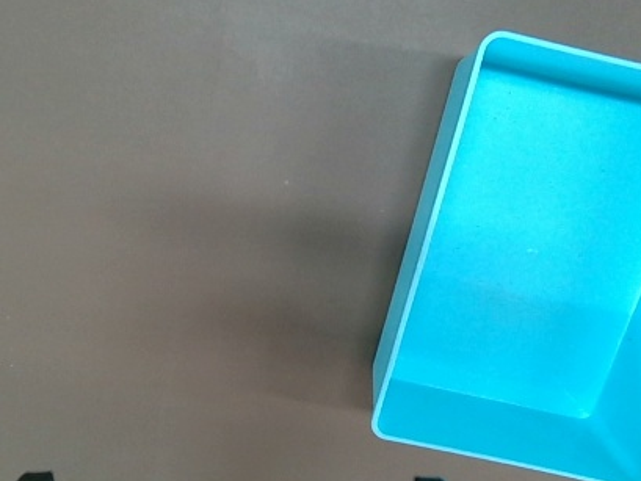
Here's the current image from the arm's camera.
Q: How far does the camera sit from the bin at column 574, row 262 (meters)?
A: 0.565 meters
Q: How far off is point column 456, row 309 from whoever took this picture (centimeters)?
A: 57.5 centimeters
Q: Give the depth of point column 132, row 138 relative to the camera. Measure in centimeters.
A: 53.5 centimeters
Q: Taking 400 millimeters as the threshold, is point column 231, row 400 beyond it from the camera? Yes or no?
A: yes
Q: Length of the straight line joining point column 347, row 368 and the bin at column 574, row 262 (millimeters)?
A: 231 millimeters
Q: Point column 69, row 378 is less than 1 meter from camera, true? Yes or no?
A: yes
